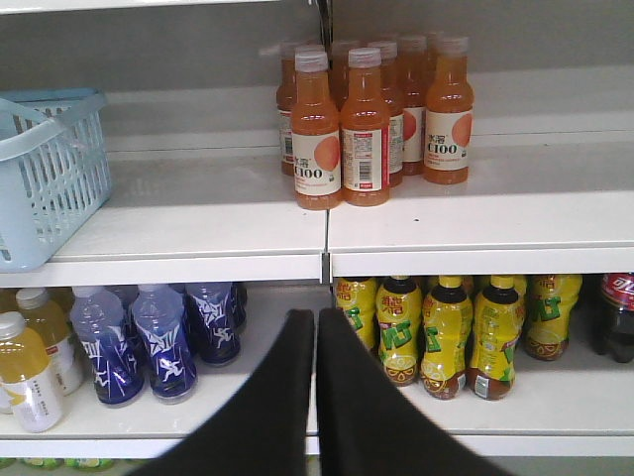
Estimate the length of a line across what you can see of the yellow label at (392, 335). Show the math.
Physical size ≈ 5.2 cm
Endpoints: (380, 335), (416, 335)
Size in the image = 416 − 380 = 36 px
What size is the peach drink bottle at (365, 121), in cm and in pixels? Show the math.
Physical size ≈ 19.7 cm
Endpoints: (365, 48), (365, 205)
Size in the image = 205 − 48 = 157 px
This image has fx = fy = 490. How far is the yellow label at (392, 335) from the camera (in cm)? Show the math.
Distance from the camera = focal length × physical size ÷ size in the image = 490 × 5.2 ÷ 36 = 70.8 cm
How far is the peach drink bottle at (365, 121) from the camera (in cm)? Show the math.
Distance from the camera = focal length × physical size ÷ size in the image = 490 × 19.7 ÷ 157 = 61.5 cm
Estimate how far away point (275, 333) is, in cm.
88.8
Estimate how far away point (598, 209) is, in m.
0.61
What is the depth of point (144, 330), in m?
0.70
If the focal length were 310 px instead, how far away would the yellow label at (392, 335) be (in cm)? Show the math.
Distance from the camera = focal length × physical size ÷ size in the image = 310 × 5.2 ÷ 36 = 44.8 cm
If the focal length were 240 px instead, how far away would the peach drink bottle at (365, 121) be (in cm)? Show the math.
Distance from the camera = focal length × physical size ÷ size in the image = 240 × 19.7 ÷ 157 = 30.1 cm
